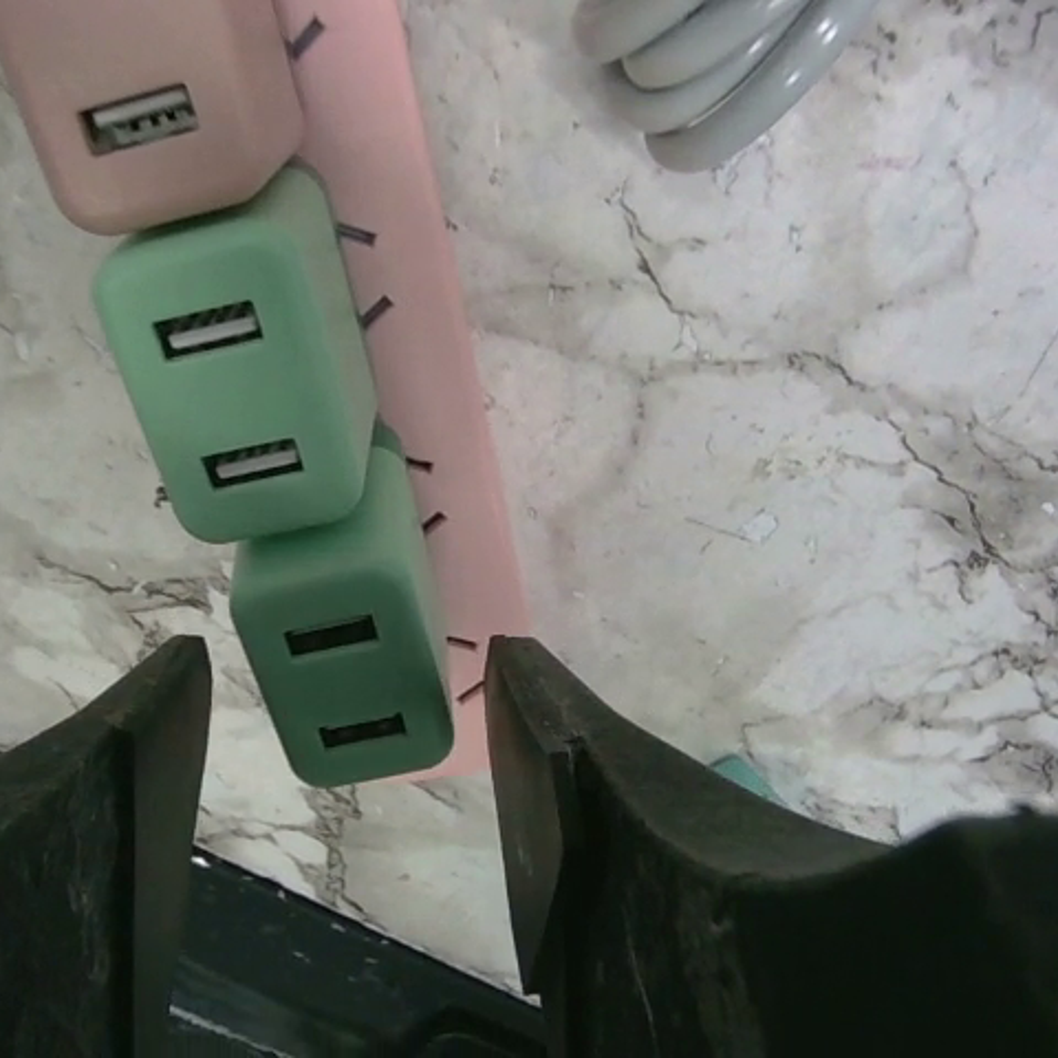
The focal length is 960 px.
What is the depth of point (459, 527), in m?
0.18
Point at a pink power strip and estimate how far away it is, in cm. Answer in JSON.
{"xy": [364, 131], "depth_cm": 14.4}
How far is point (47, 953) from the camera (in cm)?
7.4
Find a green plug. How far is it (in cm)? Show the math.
Location: (221, 287)
Edge pixels: (200, 220), (303, 527)
Size in pixels = sqrt((303 - 200)^2 + (527 - 220)^2) = 324 px
Actual size ≈ 4.0 cm
Distance = focal length * actual size / size in pixels = 960 * 4.0 / 324 = 11.9 cm
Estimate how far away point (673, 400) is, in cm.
19.7
